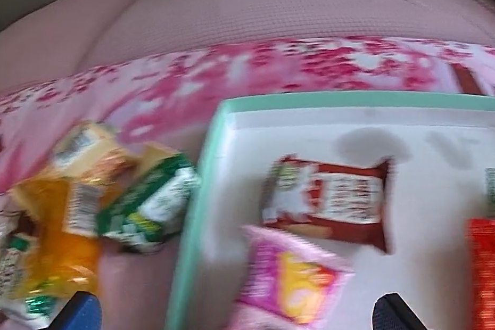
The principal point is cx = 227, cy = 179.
### Output the position of the green packet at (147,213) relative to the camera: x, y, z in mm, axes x right, y down, z forward.
(-52, 9, 193)

